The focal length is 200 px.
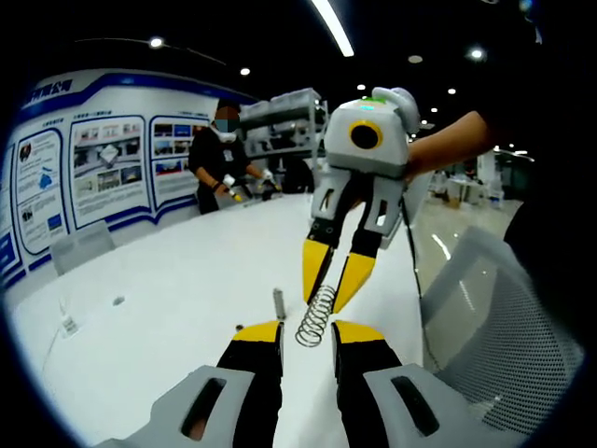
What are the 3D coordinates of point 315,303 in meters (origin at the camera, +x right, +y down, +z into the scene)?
(0.009, 0.057, 0.143)

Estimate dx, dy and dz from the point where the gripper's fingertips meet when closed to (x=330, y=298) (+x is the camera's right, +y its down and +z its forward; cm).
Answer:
(1.7, -0.5, 3.0)

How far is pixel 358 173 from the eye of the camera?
179 mm

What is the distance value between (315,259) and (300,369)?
16.5 cm

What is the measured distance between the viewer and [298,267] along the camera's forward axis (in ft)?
1.555

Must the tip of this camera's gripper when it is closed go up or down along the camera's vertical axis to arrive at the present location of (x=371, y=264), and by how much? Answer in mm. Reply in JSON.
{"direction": "up", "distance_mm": 32}

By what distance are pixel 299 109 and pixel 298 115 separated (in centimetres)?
25.0

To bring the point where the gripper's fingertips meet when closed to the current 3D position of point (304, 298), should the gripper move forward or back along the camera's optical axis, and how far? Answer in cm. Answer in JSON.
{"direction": "forward", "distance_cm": 2.5}

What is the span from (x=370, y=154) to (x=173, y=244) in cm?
79.8

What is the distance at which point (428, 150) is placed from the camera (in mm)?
221

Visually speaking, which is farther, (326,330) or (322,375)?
(326,330)

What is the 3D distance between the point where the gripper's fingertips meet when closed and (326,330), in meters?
0.184

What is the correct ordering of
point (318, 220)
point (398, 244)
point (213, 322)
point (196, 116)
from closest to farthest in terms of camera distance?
point (318, 220)
point (213, 322)
point (398, 244)
point (196, 116)

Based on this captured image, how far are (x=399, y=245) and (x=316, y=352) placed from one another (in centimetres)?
43.7

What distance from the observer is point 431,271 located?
1.710 meters

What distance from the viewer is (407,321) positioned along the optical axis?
262 millimetres

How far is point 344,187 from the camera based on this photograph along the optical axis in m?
0.175

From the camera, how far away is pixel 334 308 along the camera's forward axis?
5.24 inches

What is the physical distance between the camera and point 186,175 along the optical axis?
2.087m

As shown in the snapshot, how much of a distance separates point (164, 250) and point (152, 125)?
1.919m

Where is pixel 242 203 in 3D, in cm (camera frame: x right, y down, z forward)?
(-50.1, -20.7, 153.1)

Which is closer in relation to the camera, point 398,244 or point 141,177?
point 398,244

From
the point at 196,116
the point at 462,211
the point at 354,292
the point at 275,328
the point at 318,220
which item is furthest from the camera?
the point at 462,211

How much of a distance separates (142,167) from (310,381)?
7.700 ft

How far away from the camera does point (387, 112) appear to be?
0.125m

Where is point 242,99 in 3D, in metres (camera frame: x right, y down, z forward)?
(-1.046, -2.204, 2.735)
